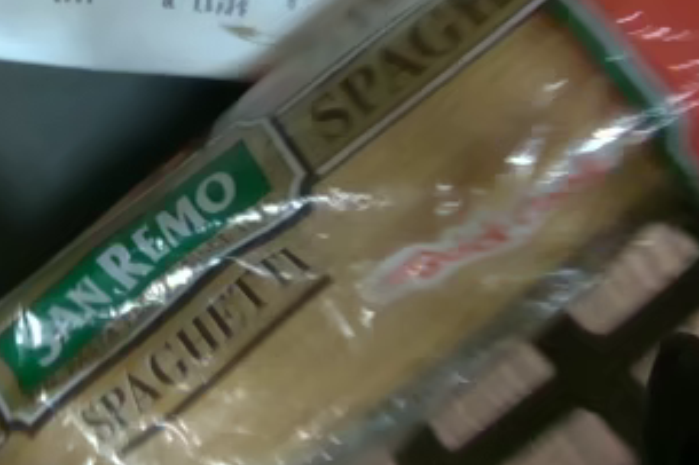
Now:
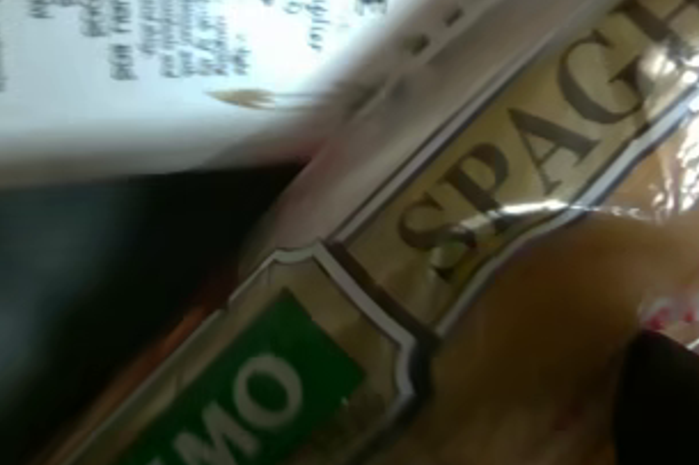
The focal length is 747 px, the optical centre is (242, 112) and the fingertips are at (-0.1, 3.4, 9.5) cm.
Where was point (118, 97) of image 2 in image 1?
[162, 18]
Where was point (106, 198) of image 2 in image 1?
[134, 87]
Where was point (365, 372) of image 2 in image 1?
[272, 187]
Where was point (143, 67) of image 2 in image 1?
[180, 2]
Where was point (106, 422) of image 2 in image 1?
[117, 213]
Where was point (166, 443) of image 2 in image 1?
[151, 217]
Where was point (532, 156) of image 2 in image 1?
[389, 73]
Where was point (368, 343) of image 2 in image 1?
[278, 172]
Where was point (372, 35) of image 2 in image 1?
[324, 4]
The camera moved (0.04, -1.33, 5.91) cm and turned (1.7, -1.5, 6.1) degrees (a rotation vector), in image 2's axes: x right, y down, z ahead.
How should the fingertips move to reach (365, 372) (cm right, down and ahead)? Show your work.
In image 1: (272, 187)
Lens distortion: small
Without the rotation = (272, 187) rotated by (-1.7, 1.5, -6.1) degrees = (301, 205)
Disparity in y = 205 - 372 = -167 px
Pixels from centre = 205 - 112 = 93 px
Depth = (focal length × move down - pixels from centre × move ahead) / disparity = (747 × (-1.33) - 93 × 5.91) / (-167) = (-993.51 - 549.63) / (-167) = -1543.14 / (-167) = 9.2 cm
Right of the camera = (x - centre x) × depth / focal length = (365 - 242) × 9.2 / 747 = 1.5 cm
Down from the camera = (y - centre y) × depth / focal length = (372 - 112) × 9.2 / 747 = 3.2 cm
Offset = (right, down, depth) - fingertips = (1.5, 3.2, 9.2) - (-0.1, 3.4, 9.5) = (1.6, -0.2, -0.3) cm
Between the fingers? yes
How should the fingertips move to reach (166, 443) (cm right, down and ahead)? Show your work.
In image 1: (151, 217)
Lens distortion: small
Without the rotation = (151, 217) rotated by (-1.7, 1.5, -6.1) degrees = (183, 247)
Disparity in y = 247 - 443 = -196 px
Pixels from centre = 247 - 112 = 135 px
Depth = (focal length × move down - pixels from centre × move ahead) / disparity = (747 × (-1.33) - 135 × 5.91) / (-196) = (-993.51 - 797.85) / (-196) = -1791.36 / (-196) = 9.1 cm
Right of the camera = (x - centre x) × depth / focal length = (166 - 242) × 9.1 / 747 = -0.9 cm
Down from the camera = (y - centre y) × depth / focal length = (443 - 112) × 9.1 / 747 = 4.0 cm
Offset = (right, down, depth) - fingertips = (-0.9, 4.0, 9.1) - (-0.1, 3.4, 9.5) = (-0.8, 0.6, -0.4) cm
Between the fingers? yes
